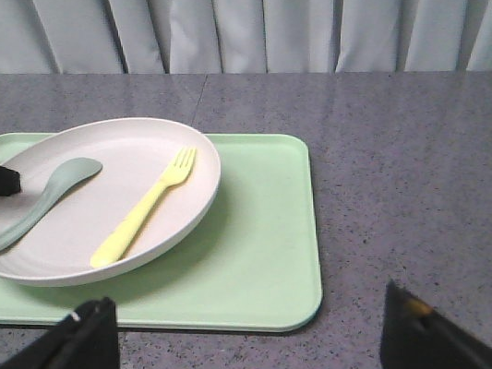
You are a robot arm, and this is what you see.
Question: How far across, left or right, is the sage-green spoon seen at 76,170 from the jaws? Answer in centimeters. A rough figure will do. Write numbers in words.
Answer: left by seventeen centimetres

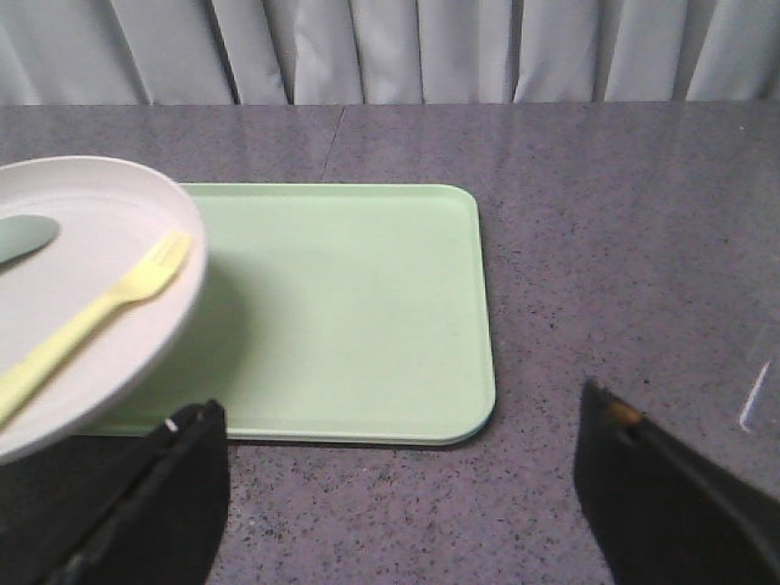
Question: How far across, left or right, is the light green tray seen at 336,328 from the jaws? Answer in centimeters. A rough figure will do. Write numbers in words.
Answer: left by four centimetres

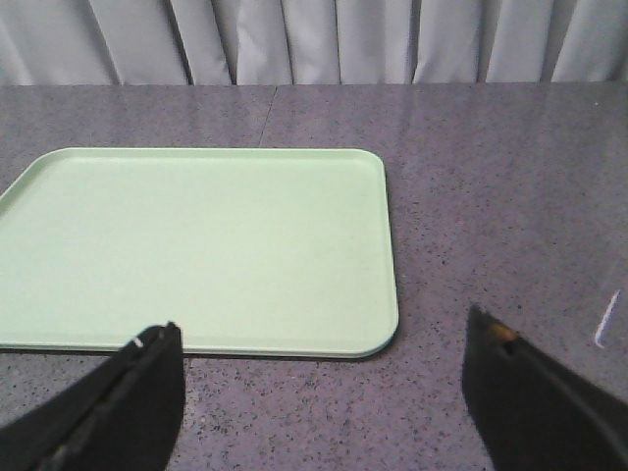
Question: How far across, left or right, is the light green tray seen at 253,247 from the jaws? Answer in centimeters. A rough figure will do. Write numbers in words.
Answer: left by five centimetres

